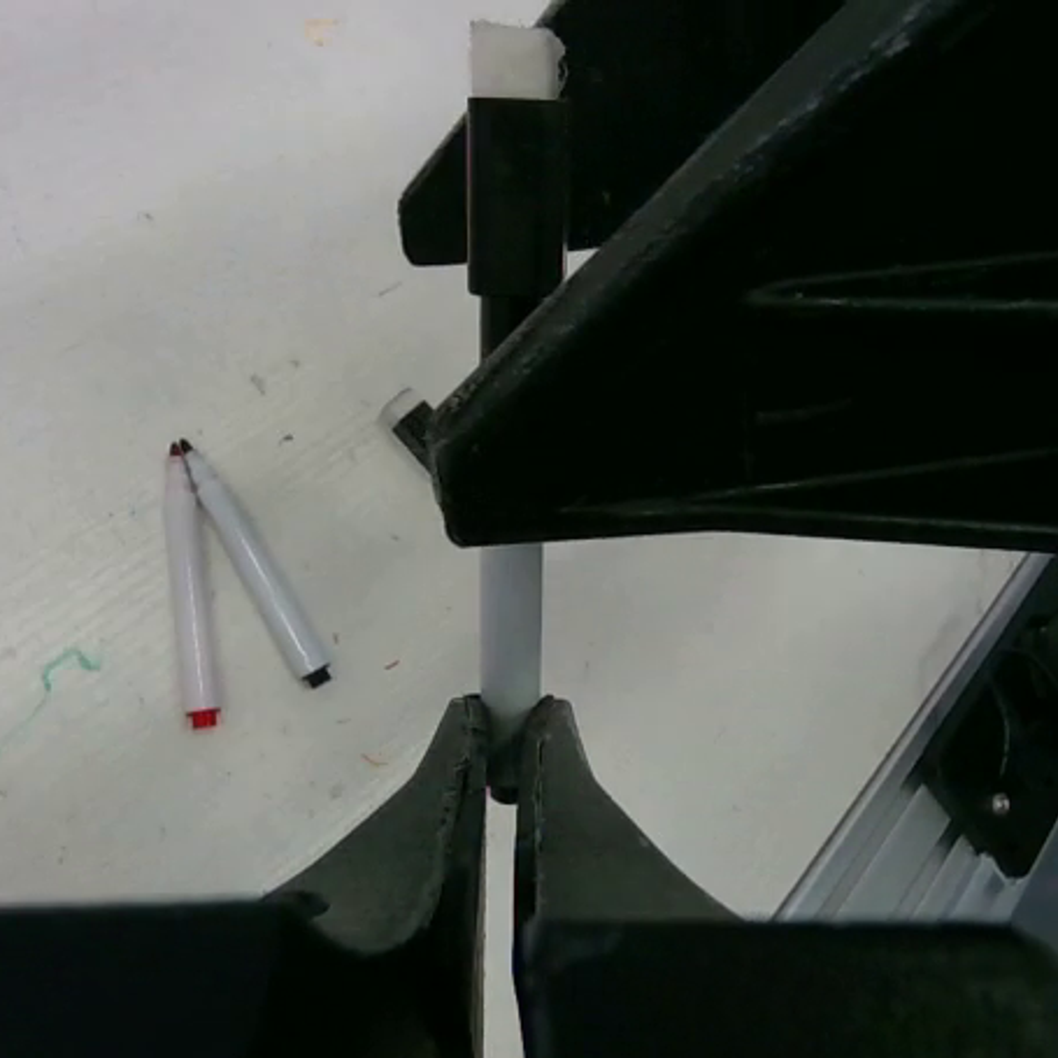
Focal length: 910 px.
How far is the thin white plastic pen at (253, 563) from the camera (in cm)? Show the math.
Real size ≈ 8.6 cm
Opposite edges: (184, 443), (322, 682)
Size in the image = sqrt((322 - 184)^2 + (682 - 443)^2) = 276 px
Distance = focal length * real size / size in the image = 910 * 8.6 / 276 = 28.4 cm
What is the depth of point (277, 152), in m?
0.322
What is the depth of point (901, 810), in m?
0.384
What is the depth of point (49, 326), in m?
0.274
